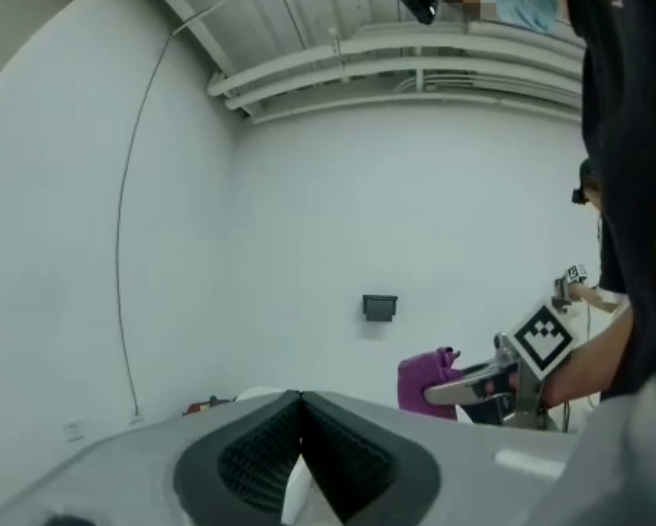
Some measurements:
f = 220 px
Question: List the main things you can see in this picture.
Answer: Gripper jaws, purple cloth, patterned marker, arm, wall, ceiling pipes, cable

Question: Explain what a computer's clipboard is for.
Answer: It temporarily holds copied or cut data so that it can be pasted somewhere else.

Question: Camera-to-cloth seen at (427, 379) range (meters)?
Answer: 0.25 m

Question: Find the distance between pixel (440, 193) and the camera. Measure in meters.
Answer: 1.27 m

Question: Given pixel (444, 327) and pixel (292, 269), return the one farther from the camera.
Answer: pixel (292, 269)

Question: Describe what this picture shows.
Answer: In a white-walled room with exposed ceiling pipes, a person at the right uses a hand-held gripper with a black-and-white marker to hold a purple cloth, with dark gripper jaws in the foreground.

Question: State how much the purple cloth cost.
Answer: The photo doesn't show a price for the purple cloth, so I can't tell.

